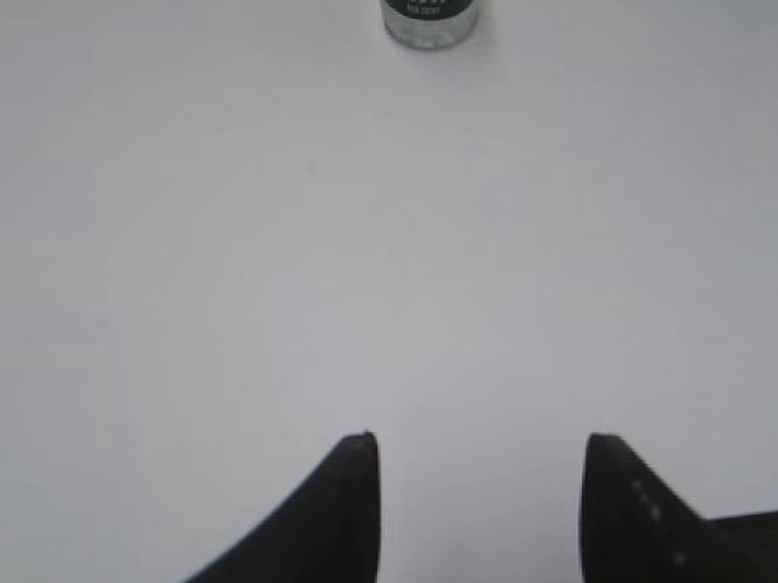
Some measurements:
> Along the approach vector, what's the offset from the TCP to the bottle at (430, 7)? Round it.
Approx. 13 inches.
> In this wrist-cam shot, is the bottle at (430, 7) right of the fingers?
Nope.
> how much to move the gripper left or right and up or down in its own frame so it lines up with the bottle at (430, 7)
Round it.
1 inch left / 3 inches up.
